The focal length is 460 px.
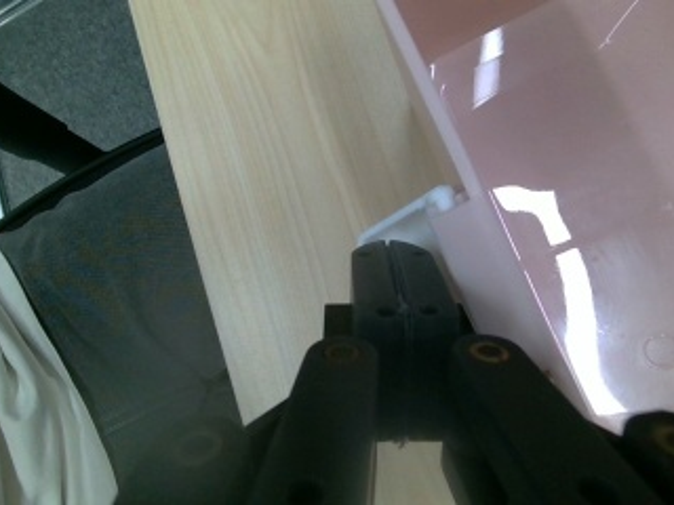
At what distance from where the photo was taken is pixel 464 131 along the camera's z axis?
0.673ft

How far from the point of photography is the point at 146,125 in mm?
1048

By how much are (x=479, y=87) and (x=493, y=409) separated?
0.178 meters

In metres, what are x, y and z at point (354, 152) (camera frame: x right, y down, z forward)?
(0.009, -0.049, 0.223)

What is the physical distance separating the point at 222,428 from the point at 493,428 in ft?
0.120

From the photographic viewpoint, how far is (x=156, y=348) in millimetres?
333

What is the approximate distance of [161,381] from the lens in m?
0.333

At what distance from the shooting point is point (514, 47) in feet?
0.661

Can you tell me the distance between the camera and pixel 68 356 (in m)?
0.321

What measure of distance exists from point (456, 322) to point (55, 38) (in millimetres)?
1381

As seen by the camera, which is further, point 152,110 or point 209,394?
point 152,110

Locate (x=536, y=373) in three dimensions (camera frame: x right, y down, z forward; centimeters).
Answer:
(3.0, 1.8, 6.8)

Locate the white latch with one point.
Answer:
(420, 213)

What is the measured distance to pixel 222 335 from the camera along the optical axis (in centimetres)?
23.4

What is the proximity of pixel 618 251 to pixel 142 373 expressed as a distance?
1.002 feet

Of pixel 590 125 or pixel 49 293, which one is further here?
pixel 49 293

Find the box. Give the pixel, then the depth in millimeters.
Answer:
[586,190], 191 millimeters

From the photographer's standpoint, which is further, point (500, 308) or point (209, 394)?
point (209, 394)

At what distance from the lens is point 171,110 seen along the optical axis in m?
0.252
